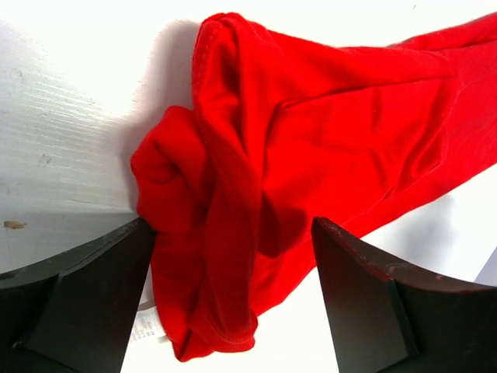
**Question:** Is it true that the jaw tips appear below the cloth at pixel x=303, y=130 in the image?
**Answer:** Yes.

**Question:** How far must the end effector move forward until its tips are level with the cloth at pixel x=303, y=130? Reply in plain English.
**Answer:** About 3.4 centimetres.

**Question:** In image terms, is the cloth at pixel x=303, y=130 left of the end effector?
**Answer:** no

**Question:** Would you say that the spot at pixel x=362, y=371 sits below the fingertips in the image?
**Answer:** Yes.

